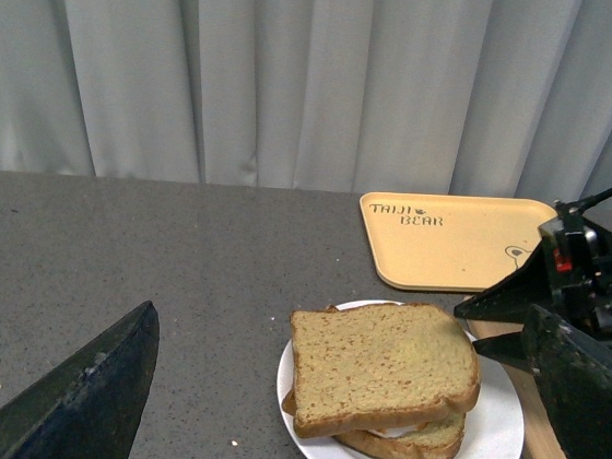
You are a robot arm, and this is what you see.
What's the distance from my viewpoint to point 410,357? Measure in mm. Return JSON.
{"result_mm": 344}
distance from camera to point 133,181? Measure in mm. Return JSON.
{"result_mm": 726}
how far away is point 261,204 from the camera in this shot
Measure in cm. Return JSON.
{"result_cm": 68.9}
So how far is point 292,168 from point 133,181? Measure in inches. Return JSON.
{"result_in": 10.5}
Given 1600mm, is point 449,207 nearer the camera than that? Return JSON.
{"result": true}
